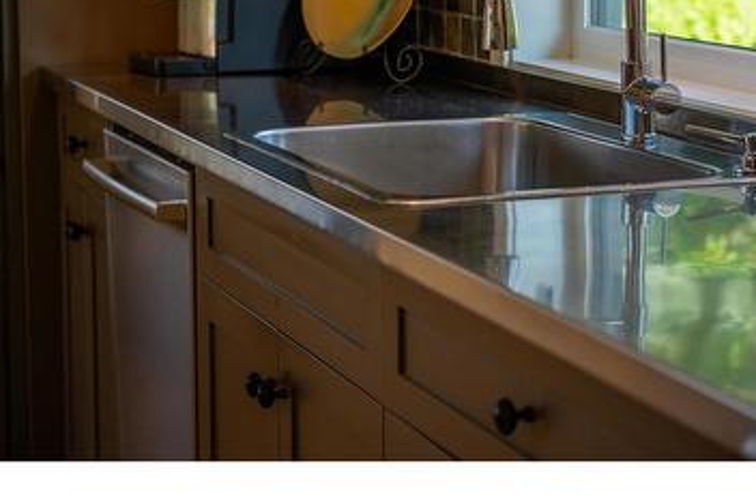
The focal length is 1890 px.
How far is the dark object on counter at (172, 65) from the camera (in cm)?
358.6
